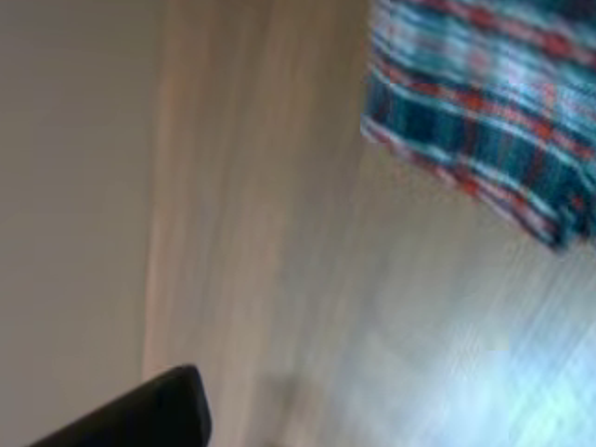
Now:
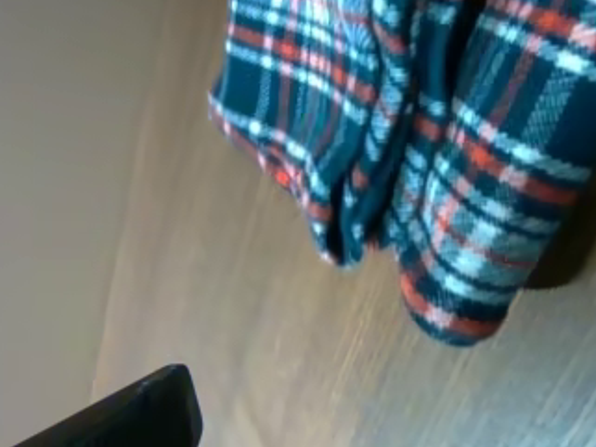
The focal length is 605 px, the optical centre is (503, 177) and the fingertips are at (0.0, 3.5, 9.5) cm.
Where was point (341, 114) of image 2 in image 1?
[551, 159]
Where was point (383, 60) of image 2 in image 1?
out of view
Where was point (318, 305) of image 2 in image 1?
[459, 260]
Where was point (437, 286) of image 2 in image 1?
out of view
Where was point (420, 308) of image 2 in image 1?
out of view
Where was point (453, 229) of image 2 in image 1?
out of view
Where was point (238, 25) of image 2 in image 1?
[408, 76]
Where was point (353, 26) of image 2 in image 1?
[578, 112]
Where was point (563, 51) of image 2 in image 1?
out of view
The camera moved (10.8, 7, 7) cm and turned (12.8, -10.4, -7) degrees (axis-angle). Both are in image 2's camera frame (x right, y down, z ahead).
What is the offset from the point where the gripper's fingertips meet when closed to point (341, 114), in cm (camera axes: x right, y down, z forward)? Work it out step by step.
Match in image 1: (551, 159)
Lens distortion: small
Without the rotation = (551, 159) rotated by (-12.8, 10.4, 7) degrees = (660, 311)
Shift in x = 660 - 341 = 319 px
Pixels from centre = 660 - 503 = 157 px
Depth = (focal length * move right - pixels from centre * move ahead) / shift = (605 * 10.8 - 157 * 7) / 319 = (6534 - 1099) / 319 = 5435 / 319 = 17.0 cm
Right of the camera = (x - centre x) * depth / focal length = (341 - 503) * 17.0 / 605 = -4.6 cm
Down from the camera = (y - centre y) * depth / focal length = (114 - 177) * 17.0 / 605 = -1.8 cm
From the fingertips = (right, down, depth) - fingertips = (-4.6, -1.8, 17.0) - (0.0, 3.5, 9.5) = (-4.6, -5.3, 7.5) cm
Between the fingers? no
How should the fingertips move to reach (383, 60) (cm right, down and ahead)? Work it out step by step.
Match in image 1: out of view, so can't triangulate
Estimated depth ~ 15.0 cm
Right of the camera = (x - centre x) * depth / focal length = (383 - 503) * 15.0 / 605 = -3.0 cm
Down from the camera = (y - centre y) * depth / focal length = (60 - 177) * 15.0 / 605 = -2.9 cm
From the fingertips = (right, down, depth) - fingertips = (-3.0, -2.9, 15.0) - (0.0, 3.5, 9.5) = (-3.0, -6.4, 5.5) cm
Between the fingers? no
